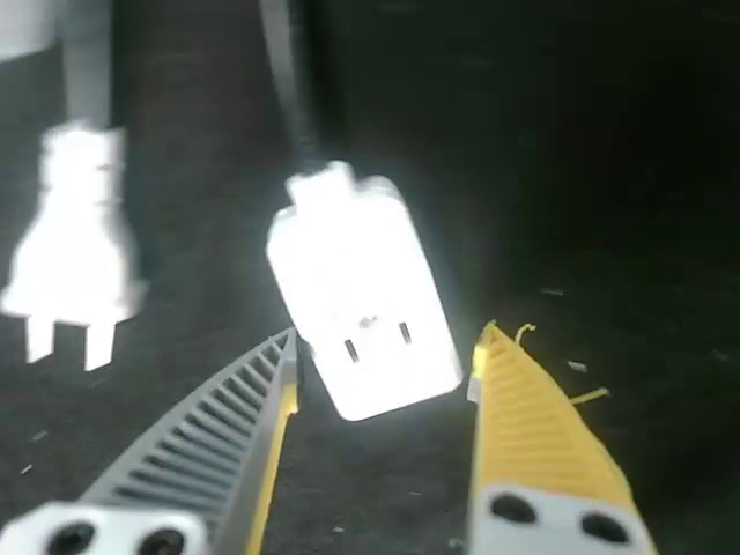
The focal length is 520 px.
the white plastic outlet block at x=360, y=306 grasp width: 3.2 centimeters.
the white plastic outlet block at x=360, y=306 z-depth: 11.5 centimeters.
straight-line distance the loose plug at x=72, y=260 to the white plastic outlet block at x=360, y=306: 6.6 centimeters.
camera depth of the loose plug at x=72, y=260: 12.0 centimeters.
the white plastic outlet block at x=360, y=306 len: 5.8 centimeters.
